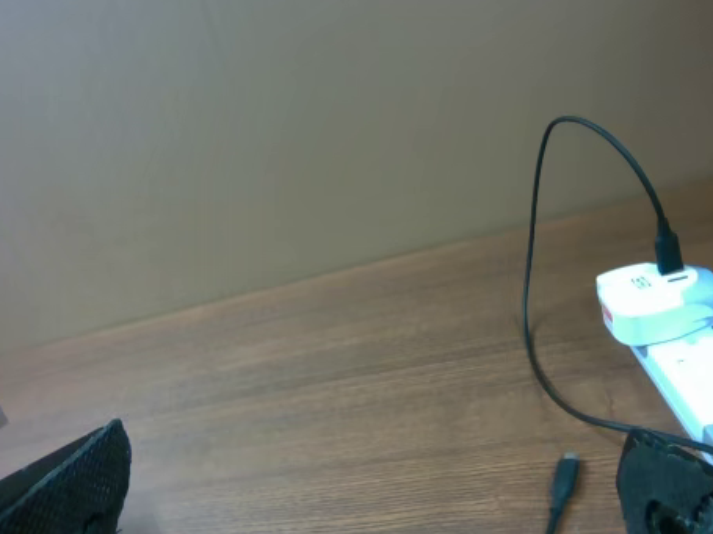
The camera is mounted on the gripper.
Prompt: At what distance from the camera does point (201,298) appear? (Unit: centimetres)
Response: Approximately 71.8cm

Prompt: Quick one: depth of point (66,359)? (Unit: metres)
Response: Approximately 0.709m

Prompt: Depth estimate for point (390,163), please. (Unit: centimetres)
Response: Approximately 59.2cm

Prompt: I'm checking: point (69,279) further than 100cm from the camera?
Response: No

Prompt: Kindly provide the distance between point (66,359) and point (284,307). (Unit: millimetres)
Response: Approximately 333mm

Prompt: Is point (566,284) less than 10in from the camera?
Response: No

